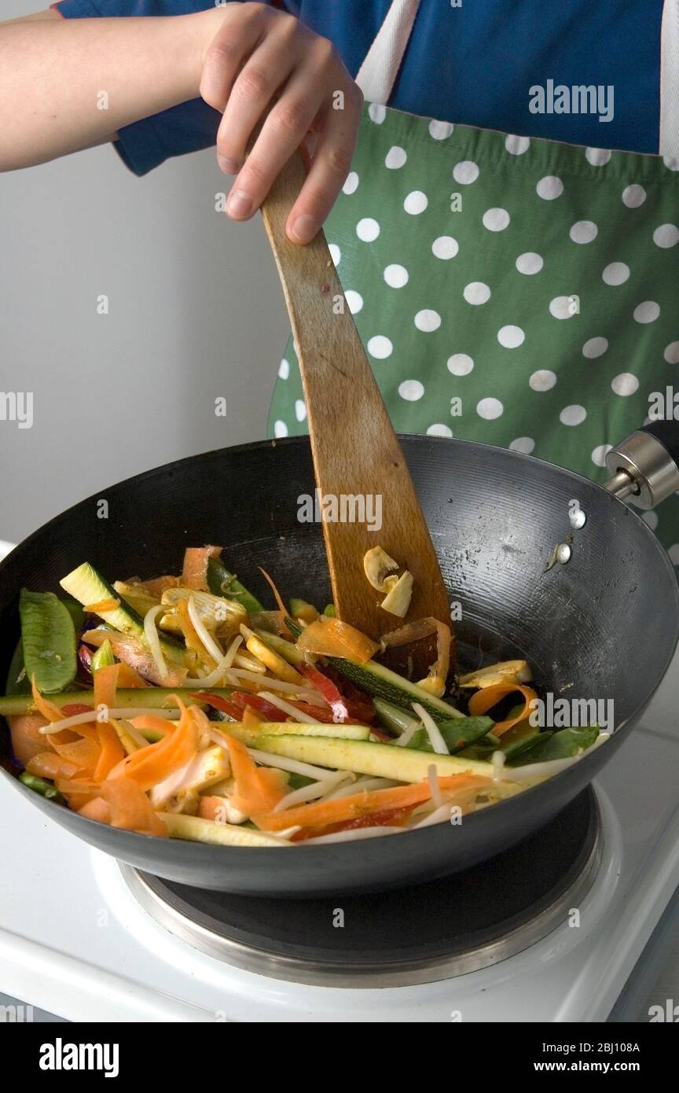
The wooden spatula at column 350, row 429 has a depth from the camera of 0.83 meters.
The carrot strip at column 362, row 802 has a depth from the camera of 0.70 meters.
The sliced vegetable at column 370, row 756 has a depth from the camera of 0.73 meters.
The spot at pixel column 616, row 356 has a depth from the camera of 1.01 meters.
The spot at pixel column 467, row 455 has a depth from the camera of 0.87 meters.
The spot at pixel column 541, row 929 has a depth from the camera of 0.72 meters.
